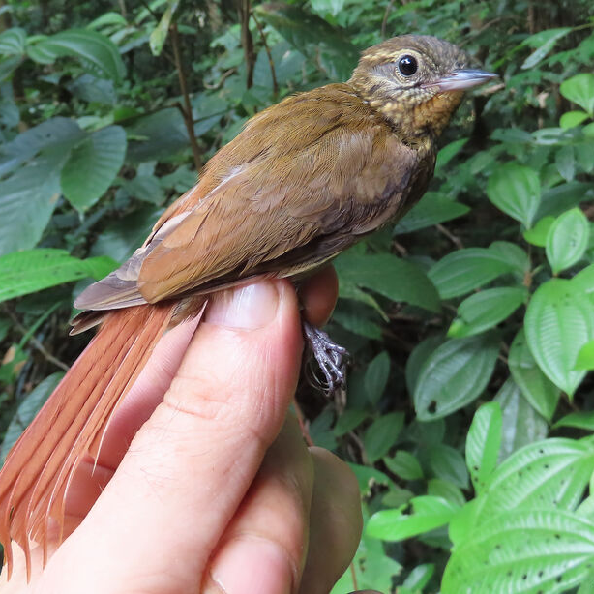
the broad veined leaf @ column 542, row 476 z-depth - 40.6 centimetres
the twig @ column 186, row 101 z-depth - 58.4 centimetres
object width the twig @ column 186, row 101 - 0.5 centimetres
